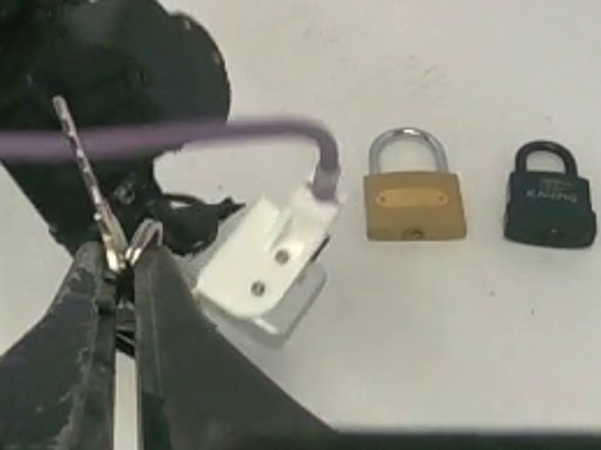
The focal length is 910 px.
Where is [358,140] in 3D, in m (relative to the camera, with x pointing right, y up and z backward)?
(0.043, 0.067, -0.722)

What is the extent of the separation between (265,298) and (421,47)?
45.2cm

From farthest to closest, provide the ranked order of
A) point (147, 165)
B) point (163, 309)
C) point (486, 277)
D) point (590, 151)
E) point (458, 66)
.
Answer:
point (458, 66)
point (590, 151)
point (486, 277)
point (147, 165)
point (163, 309)

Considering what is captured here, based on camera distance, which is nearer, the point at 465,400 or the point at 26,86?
the point at 26,86

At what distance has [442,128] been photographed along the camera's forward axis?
0.726m

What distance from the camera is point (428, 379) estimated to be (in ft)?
1.976

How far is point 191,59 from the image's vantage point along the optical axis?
0.376 metres

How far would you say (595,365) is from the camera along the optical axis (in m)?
0.609

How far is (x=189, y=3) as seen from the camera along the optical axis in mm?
827

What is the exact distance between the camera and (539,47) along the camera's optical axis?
77.9cm

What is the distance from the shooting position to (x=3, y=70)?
373 mm

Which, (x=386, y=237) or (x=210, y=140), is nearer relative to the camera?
(x=210, y=140)

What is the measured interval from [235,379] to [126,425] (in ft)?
0.047

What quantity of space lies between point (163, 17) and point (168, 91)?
1.27 inches

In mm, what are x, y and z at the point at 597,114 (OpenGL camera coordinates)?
(223, 85, -732)

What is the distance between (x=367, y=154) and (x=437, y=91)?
87 millimetres

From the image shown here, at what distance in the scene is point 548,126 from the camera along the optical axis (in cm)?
72.6
